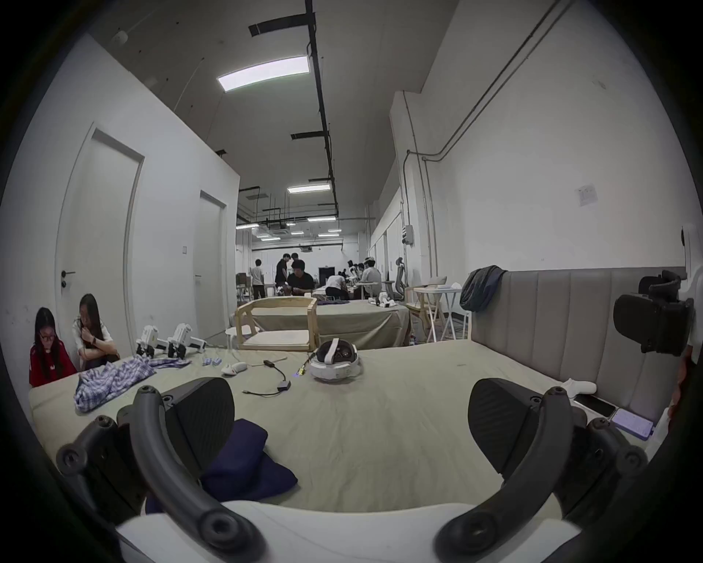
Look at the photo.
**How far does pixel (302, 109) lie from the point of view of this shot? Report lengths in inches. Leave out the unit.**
157.3

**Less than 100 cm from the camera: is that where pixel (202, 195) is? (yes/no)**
no

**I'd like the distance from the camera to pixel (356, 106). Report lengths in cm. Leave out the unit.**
407.6

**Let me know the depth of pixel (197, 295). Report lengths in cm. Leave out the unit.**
254.1

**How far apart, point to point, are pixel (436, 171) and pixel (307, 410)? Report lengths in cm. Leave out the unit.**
450.7

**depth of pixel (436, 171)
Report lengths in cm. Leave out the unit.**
365.3

